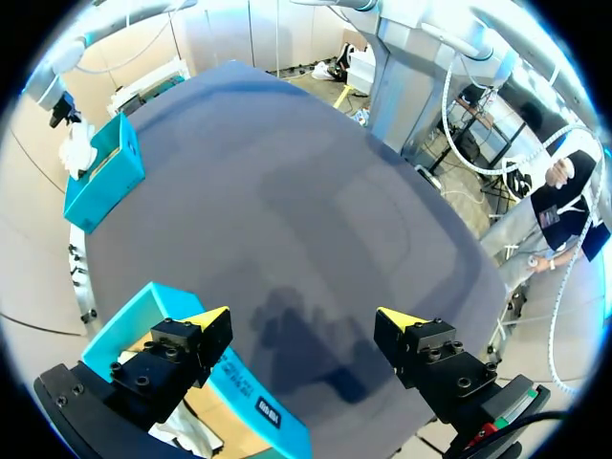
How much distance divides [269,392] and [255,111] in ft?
2.526

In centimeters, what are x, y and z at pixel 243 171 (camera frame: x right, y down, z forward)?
(-15.1, -15.6, 47.2)

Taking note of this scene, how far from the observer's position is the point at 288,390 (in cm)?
29.6

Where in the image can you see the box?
[115, 335]

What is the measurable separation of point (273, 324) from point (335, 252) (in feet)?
0.611

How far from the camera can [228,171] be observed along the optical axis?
0.471 metres

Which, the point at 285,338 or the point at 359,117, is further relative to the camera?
the point at 359,117

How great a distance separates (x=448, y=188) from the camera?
148.1cm

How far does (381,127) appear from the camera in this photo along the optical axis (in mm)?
800

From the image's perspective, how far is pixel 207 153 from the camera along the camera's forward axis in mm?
495

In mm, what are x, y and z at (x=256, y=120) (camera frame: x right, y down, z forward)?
(-149, -356, 553)

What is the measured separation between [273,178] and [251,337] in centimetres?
35.2

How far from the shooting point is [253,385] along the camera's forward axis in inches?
10.59

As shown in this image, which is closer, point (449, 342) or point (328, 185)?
point (449, 342)

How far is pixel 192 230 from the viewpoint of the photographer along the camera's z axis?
407 mm

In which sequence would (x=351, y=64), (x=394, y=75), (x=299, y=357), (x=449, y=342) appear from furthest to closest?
1. (x=351, y=64)
2. (x=394, y=75)
3. (x=299, y=357)
4. (x=449, y=342)

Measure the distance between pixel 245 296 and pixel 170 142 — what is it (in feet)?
1.861

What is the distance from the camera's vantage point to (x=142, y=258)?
0.372 meters
